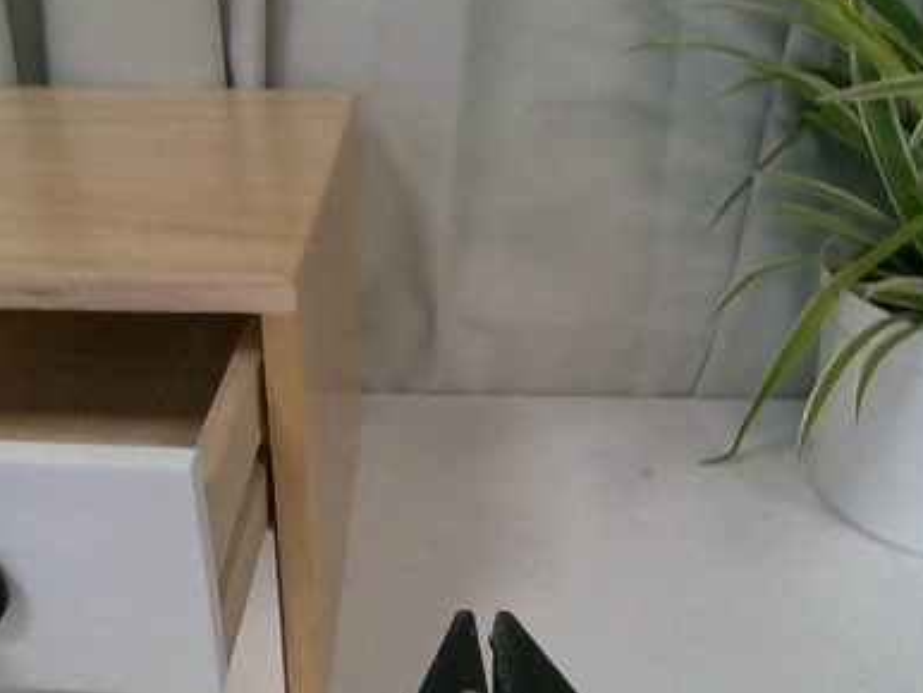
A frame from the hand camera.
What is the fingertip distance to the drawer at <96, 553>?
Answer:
approx. 157 millimeters
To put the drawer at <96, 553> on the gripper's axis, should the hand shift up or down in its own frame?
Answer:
down
